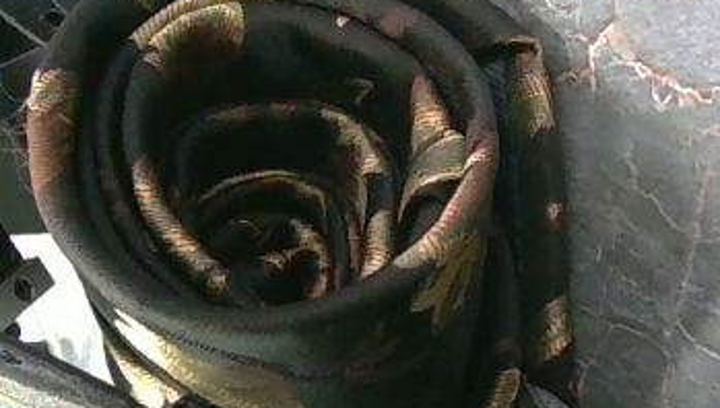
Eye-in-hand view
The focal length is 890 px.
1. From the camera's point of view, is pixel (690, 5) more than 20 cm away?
No.
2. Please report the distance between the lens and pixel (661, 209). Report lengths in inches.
4.9 in.
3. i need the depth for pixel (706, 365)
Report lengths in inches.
4.7 in.
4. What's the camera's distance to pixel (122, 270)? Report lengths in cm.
11.6 cm.
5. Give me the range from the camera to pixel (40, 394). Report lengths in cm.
12.8 cm.
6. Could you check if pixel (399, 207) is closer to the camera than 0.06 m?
No.
